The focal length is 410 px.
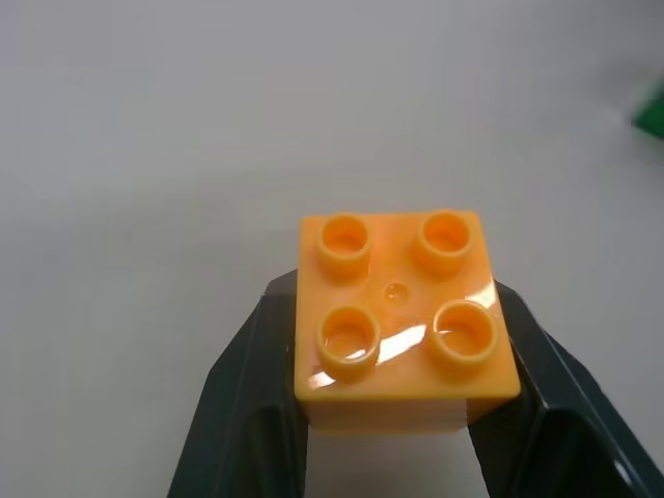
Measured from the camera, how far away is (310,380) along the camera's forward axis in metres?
0.063

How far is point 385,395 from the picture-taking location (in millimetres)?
61

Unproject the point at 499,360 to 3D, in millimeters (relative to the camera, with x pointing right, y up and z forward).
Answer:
(26, -17, 63)

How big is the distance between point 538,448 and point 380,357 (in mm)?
27

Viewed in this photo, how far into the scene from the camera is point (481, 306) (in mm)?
63

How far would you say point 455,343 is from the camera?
0.213 feet

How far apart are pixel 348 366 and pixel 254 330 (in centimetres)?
2.0

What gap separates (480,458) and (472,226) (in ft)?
0.142

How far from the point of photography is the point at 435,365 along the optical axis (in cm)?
6.3

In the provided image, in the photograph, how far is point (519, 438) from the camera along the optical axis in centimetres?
6.2

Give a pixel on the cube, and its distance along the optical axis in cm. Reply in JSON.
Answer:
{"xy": [399, 315], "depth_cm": 6.7}

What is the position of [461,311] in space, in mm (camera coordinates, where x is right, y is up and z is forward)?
(20, -10, 65)

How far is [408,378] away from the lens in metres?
0.062

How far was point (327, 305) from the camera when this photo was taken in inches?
2.70
